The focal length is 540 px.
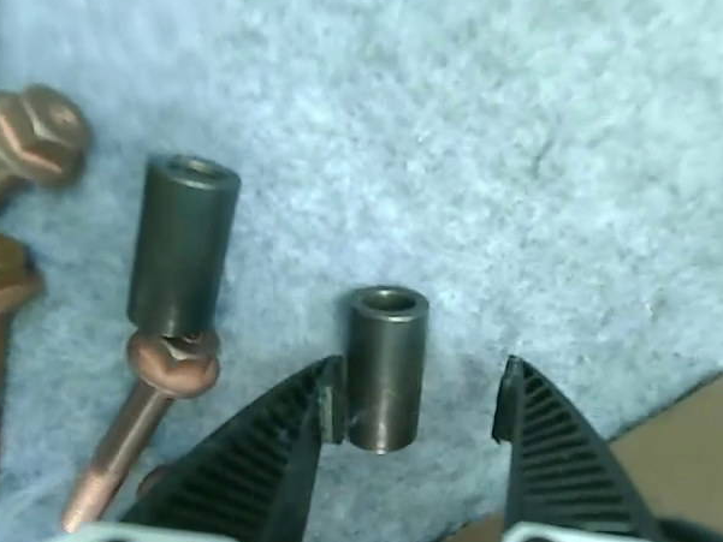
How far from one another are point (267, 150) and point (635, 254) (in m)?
0.084

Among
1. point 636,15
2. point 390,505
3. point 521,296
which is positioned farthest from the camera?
point 390,505

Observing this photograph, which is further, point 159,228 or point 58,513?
point 58,513

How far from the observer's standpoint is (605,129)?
0.363ft

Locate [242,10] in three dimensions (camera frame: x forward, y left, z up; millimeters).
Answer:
(105, 23, 50)

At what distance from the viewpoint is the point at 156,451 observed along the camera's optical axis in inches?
5.64

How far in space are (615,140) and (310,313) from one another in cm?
7.6

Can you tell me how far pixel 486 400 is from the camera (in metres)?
0.135

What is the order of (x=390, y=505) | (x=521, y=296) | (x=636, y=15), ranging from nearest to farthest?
1. (x=636, y=15)
2. (x=521, y=296)
3. (x=390, y=505)

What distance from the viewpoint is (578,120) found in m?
0.110

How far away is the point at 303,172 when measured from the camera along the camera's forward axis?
0.116 m

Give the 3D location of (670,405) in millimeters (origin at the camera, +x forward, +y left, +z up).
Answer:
(134, -78, -34)

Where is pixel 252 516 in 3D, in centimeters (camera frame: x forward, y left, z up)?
(8.2, 1.6, -3.7)

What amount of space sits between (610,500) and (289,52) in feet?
0.319

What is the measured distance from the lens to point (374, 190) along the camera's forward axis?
4.59 inches

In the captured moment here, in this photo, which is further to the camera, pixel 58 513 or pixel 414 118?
pixel 58 513

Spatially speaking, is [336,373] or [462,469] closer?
[336,373]

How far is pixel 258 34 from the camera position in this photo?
10.6cm

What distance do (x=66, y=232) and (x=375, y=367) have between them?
0.243 ft

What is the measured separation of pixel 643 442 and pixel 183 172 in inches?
4.76

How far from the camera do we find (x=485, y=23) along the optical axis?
0.104 metres

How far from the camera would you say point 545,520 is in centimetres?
7.9

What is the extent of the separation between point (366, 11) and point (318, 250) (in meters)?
0.050
